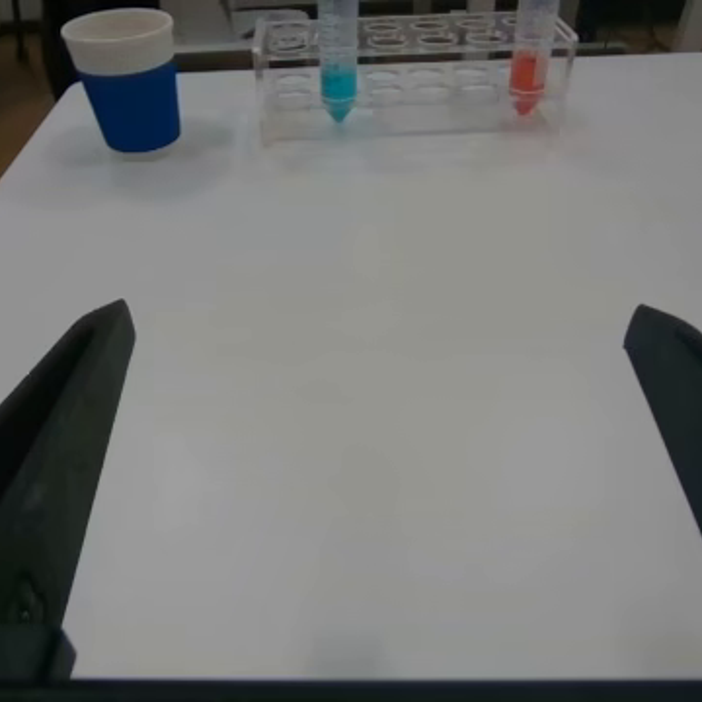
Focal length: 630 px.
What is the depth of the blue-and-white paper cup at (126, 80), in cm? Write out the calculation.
Actual span ≈ 6.5 cm
Edge pixels: (82, 83), (173, 77)
Span in the image = sqrt((173 - 82)^2 + (83 - 77)^2) = 91 px
Distance = focal length * actual span / span in the image = 630 * 6.5 / 91 = 45.0 cm
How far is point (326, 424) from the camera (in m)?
0.292
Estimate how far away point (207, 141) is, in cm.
50.7
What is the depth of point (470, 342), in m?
0.329
